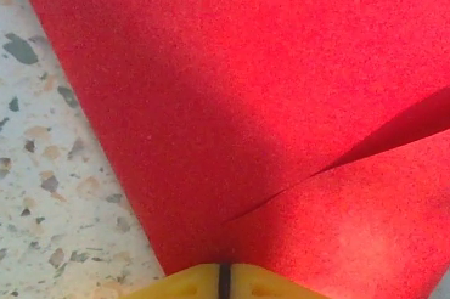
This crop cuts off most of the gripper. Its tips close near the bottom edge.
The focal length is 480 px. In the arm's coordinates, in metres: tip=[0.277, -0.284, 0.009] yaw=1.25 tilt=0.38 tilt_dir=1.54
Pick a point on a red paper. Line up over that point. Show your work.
Red paper: pixel (316, 28)
Going straight down, the gripper lands at: (222, 285)
Offset right in the image: about 0.018 m
Offset up in the image: about 0.051 m
Image right, in the arm's axes = (cos(yaw), sin(yaw)) = (cos(1.25), sin(1.25)) = (0.315, 0.949)
Image up, in the arm's axes = (-sin(yaw), cos(yaw)) = (-0.949, 0.315)
Move = offset right * image right + offset up * image up = 0.018 * (0.315, 0.949) + 0.051 * (-0.949, 0.315) = (-0.043, 0.033) m
Target = tip + move = (0.277, -0.284) + (-0.043, 0.033) = (0.234, -0.251) m
Length of the move = sqrt((-0.043)^2 + 0.033^2) = 0.054 m
Lined up before moving (within 0.02 m)? 0.054 >= 0.02, so no
